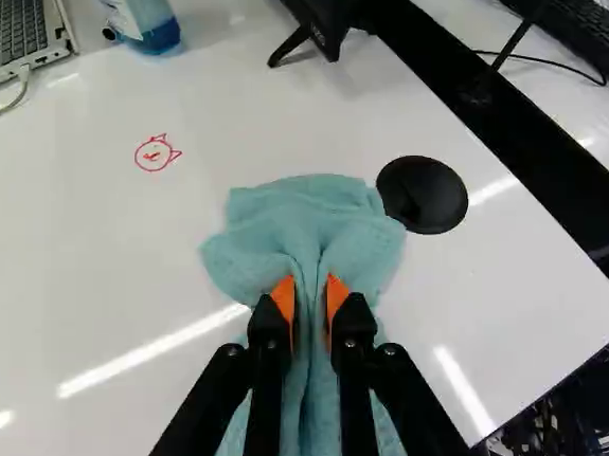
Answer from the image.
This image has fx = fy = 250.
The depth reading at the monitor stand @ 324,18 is 24.9 cm.
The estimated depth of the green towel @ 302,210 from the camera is 23.1 cm.
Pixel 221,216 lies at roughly 24.6 cm from the camera.
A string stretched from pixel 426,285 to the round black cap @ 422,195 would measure 8.9 cm.
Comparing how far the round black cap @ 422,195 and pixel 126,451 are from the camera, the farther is the round black cap @ 422,195.
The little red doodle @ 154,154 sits 27.9 cm from the camera.
